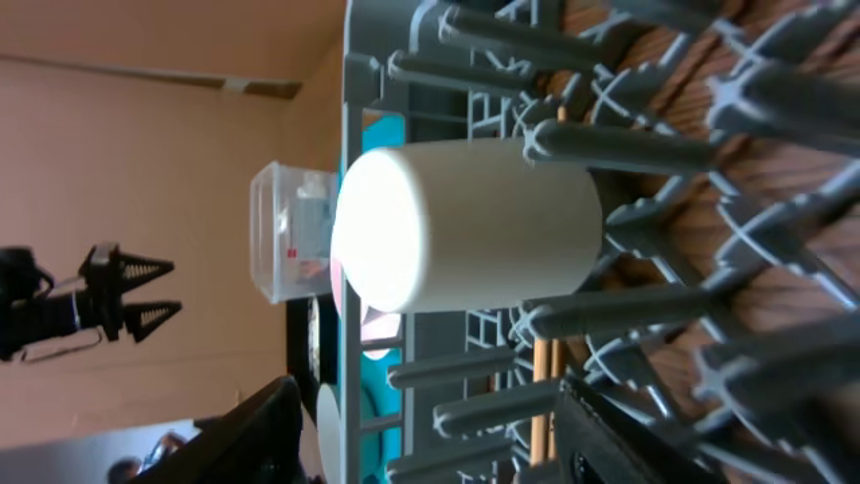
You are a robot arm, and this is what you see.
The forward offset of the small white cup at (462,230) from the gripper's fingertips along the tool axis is two inches.
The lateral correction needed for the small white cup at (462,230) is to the right.
